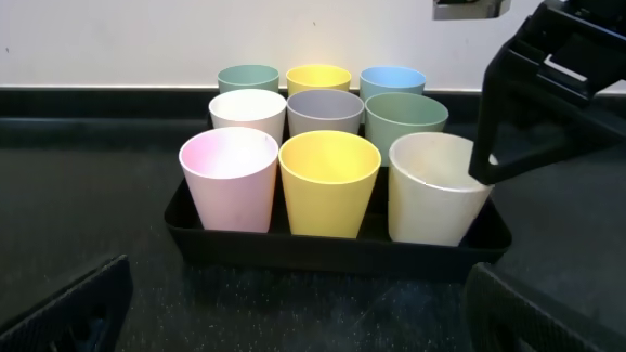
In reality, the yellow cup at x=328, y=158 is 2.7 in wide.
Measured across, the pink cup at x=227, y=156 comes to 2.6 in.
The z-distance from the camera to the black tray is 10.8 in.
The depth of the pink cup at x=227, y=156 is 12.0 in.
